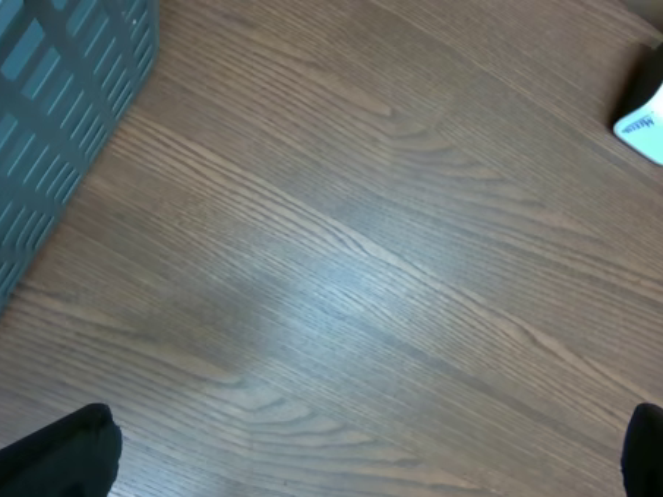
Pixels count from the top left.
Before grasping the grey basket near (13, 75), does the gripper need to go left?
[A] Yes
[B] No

A

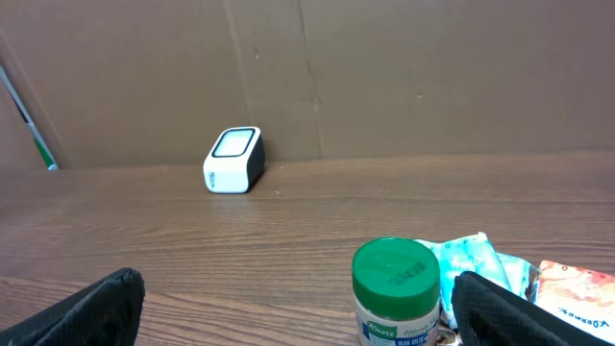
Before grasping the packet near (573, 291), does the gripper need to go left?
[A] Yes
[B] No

B

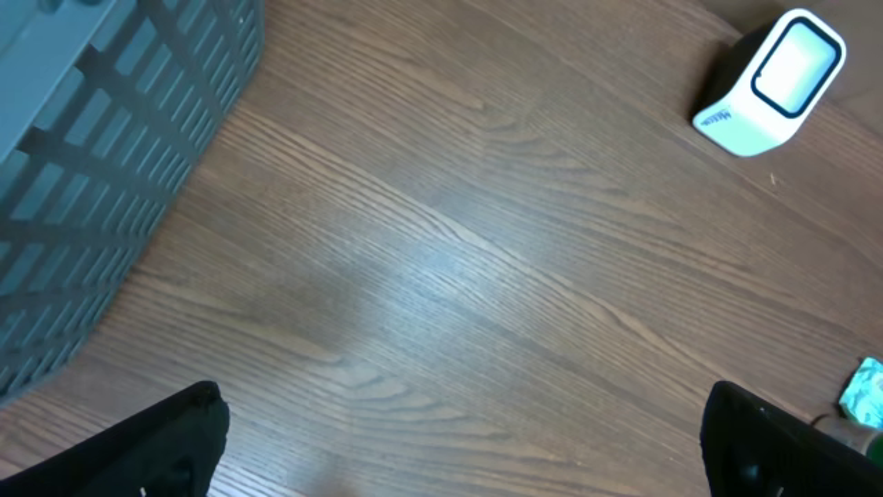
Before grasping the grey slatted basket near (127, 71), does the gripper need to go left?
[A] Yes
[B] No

A

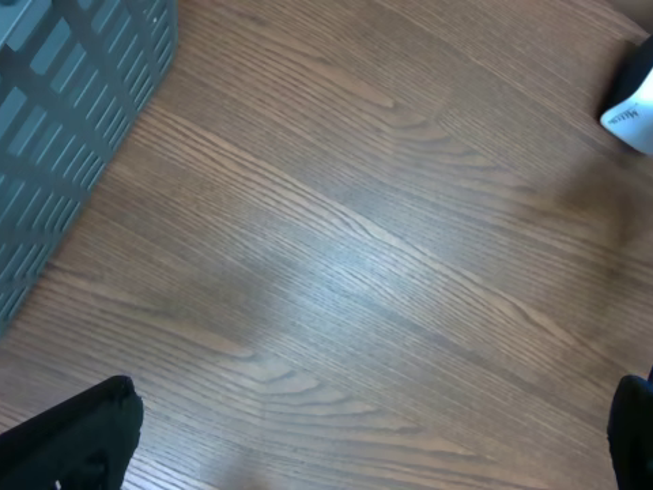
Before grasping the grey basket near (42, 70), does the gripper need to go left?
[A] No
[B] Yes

B

